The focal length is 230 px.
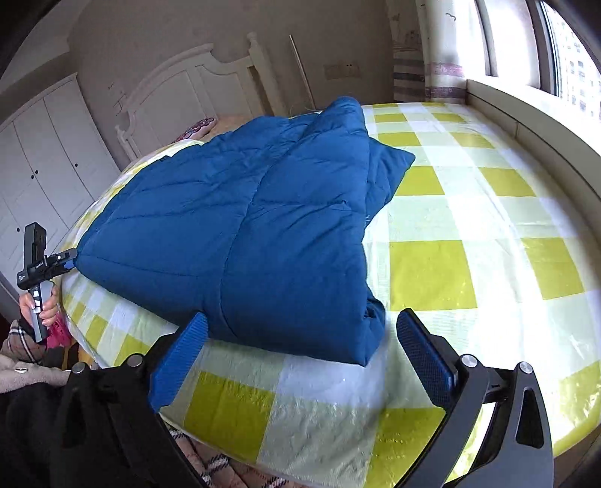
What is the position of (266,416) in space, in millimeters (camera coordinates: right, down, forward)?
(-19, 93, 102)

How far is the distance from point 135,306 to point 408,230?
259 mm

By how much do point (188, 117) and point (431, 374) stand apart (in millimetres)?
1603

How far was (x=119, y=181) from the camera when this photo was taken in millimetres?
522

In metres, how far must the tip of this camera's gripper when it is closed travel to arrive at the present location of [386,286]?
0.06

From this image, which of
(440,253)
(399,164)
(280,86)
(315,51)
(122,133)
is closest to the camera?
(440,253)

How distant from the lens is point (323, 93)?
0.97 metres

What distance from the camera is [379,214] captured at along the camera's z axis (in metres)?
0.19

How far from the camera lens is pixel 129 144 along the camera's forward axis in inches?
54.31

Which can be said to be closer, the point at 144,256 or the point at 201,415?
the point at 201,415

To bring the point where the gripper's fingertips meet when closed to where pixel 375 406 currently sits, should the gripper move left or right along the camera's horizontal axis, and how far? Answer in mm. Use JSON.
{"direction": "right", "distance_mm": 36}

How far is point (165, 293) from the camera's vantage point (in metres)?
0.14

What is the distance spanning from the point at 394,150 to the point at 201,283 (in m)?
0.21

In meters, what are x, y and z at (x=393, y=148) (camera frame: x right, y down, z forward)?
(0.095, -0.103, 0.213)

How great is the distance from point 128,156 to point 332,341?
2198 millimetres

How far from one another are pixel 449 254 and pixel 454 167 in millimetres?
129

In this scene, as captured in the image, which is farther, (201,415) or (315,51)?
(315,51)

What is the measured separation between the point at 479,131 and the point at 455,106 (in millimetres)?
156

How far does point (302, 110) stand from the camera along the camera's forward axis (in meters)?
1.06

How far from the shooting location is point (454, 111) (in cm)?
32.4

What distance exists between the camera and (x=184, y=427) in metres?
0.10

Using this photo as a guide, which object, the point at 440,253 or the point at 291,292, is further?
the point at 440,253

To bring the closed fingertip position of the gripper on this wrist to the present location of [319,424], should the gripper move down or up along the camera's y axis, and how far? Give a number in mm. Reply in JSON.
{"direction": "down", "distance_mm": 54}

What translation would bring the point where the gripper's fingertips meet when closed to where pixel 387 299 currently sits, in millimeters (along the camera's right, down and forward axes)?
(51, -5, 4)

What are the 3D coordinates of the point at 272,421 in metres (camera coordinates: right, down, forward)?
(-0.016, 0.094, 0.100)

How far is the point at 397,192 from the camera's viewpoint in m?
0.20

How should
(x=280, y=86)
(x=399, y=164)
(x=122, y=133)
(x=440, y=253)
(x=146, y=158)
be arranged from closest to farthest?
1. (x=440, y=253)
2. (x=399, y=164)
3. (x=146, y=158)
4. (x=280, y=86)
5. (x=122, y=133)
